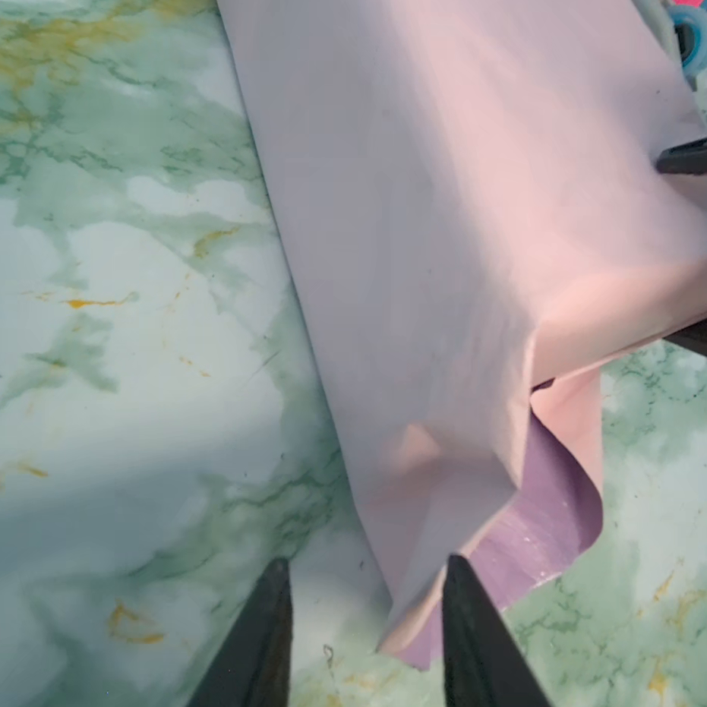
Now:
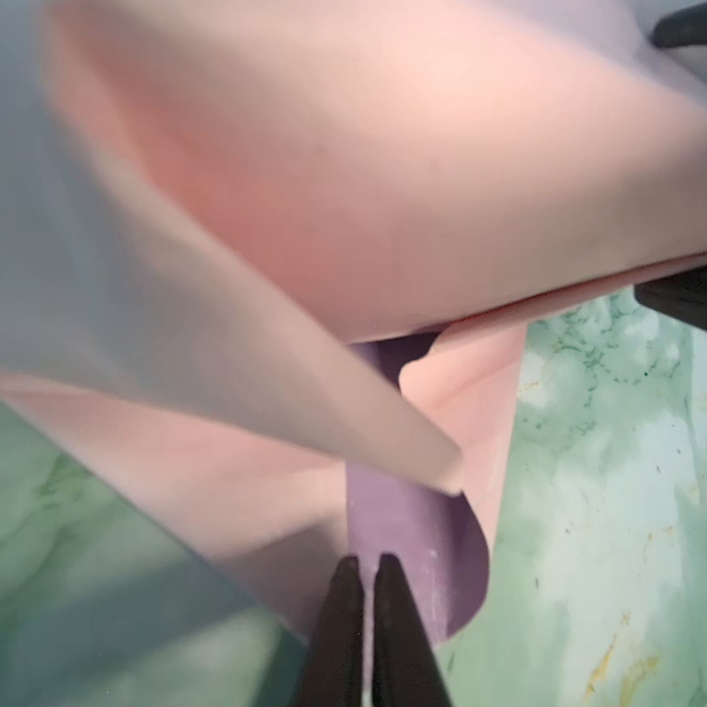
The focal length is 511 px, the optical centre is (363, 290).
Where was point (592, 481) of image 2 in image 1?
[654, 466]
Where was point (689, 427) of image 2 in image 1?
out of view
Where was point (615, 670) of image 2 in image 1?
[674, 592]
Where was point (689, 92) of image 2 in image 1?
[695, 225]
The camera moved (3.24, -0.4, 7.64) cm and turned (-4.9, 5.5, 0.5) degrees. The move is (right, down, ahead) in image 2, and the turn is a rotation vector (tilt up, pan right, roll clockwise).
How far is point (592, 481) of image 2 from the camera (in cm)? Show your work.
Same point in image 1: (654, 466)
Lens distortion: small, but non-square pixels can throw off triangulation
Estimated depth: about 15.2 cm
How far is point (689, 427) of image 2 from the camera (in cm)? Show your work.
Same point in image 1: out of view, so can't triangulate
Estimated depth: about 19.4 cm
